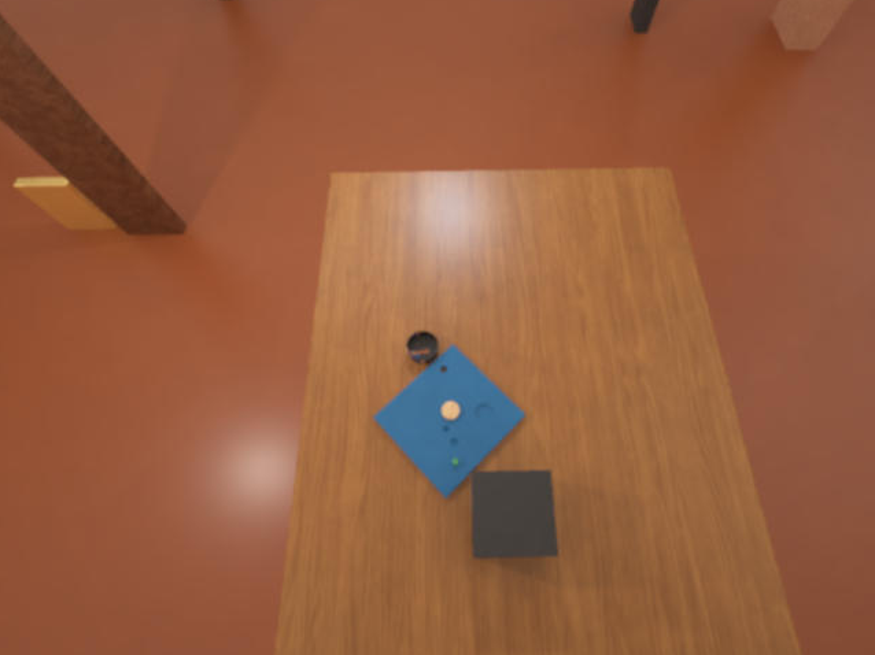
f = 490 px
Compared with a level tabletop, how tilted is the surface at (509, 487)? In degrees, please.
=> 0°
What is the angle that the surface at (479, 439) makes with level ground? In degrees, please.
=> 0°
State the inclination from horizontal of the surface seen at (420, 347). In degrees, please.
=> 1°
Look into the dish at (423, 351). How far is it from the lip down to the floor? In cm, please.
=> 2.0 cm
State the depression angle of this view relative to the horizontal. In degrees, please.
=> 67°
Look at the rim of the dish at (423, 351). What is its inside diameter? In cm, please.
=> 5.4 cm
